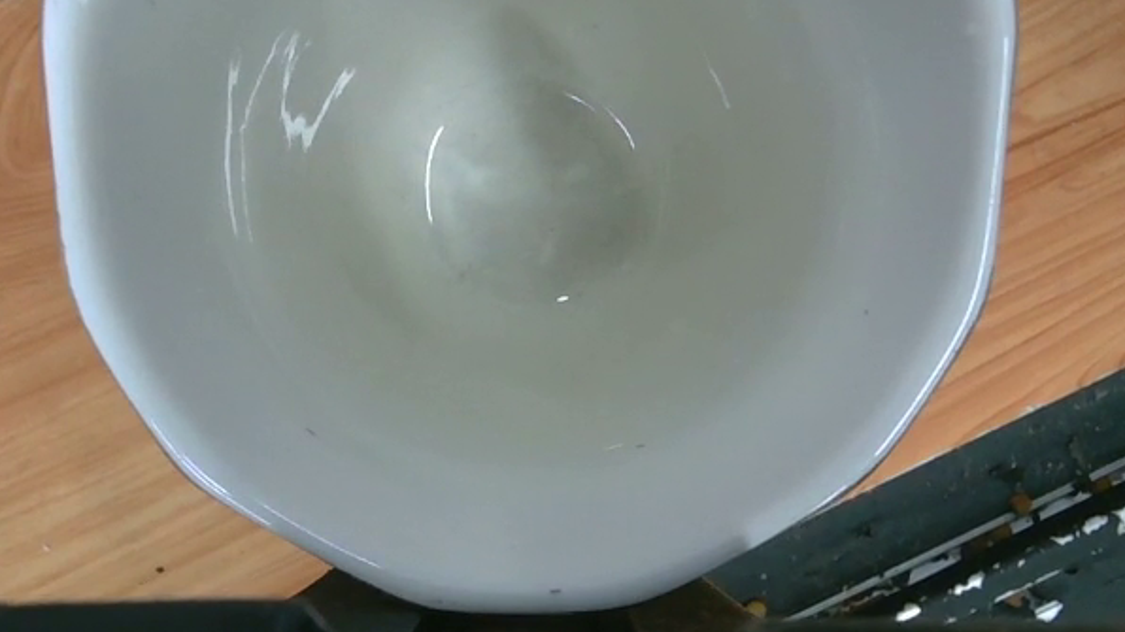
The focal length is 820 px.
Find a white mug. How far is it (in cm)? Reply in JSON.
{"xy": [529, 182], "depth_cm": 13.8}
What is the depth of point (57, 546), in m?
0.206
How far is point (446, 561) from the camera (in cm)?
7.8
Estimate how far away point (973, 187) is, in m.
0.083
